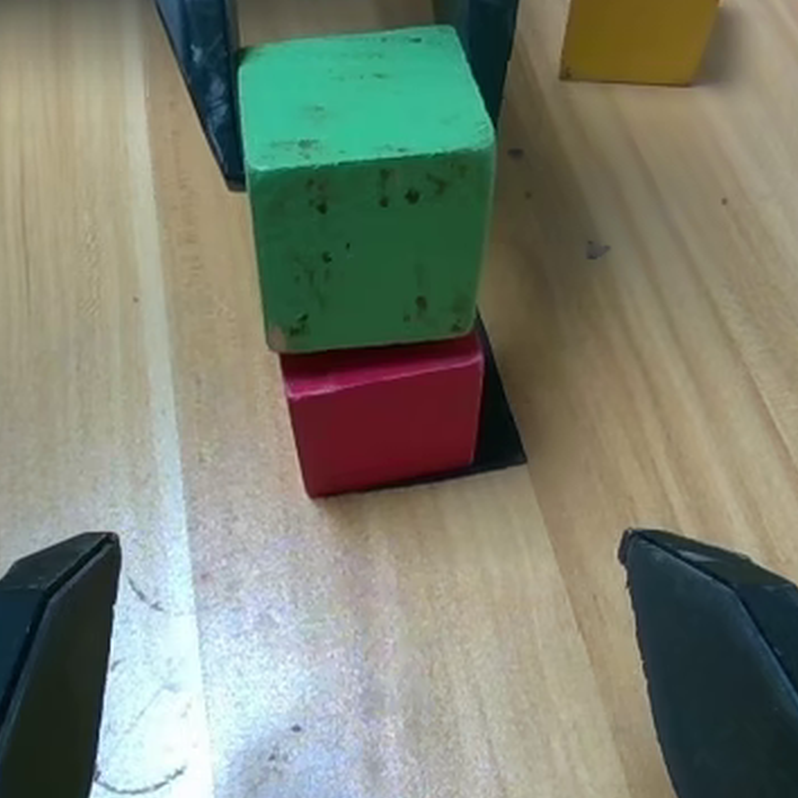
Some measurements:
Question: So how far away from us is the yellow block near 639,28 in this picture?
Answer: 24.4 centimeters

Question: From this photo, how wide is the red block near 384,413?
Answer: 3.8 centimeters

